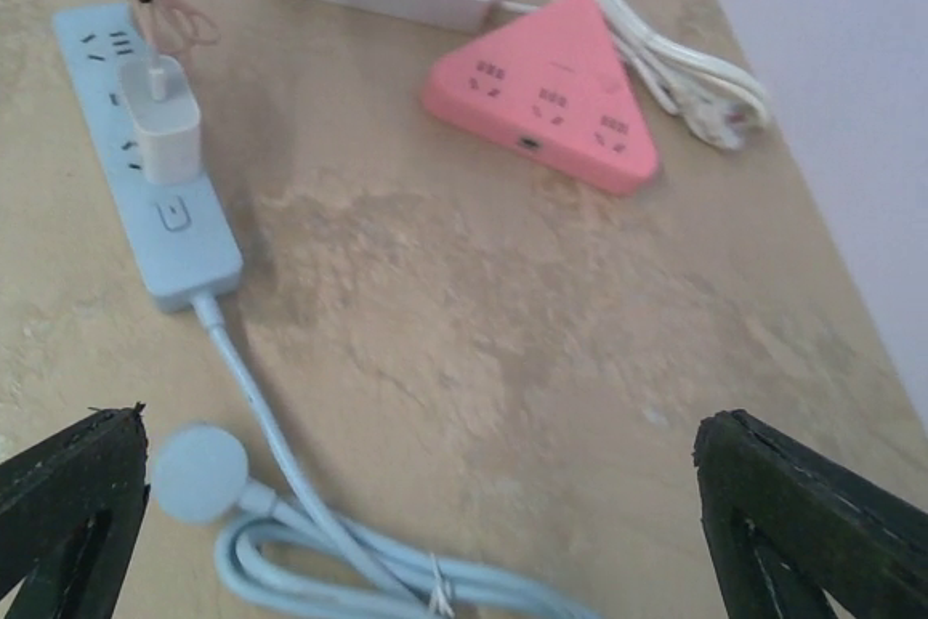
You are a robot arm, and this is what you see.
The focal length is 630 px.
An arrow drawn on the photo from the socket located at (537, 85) to the plug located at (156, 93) points which way horizontally, right or left?
[1] left
[2] right
1
To stop the plug from being pushed sideways into the socket, which side of the plug should a stopper go on, right or left, as the camera sees it?
[1] left
[2] right
2
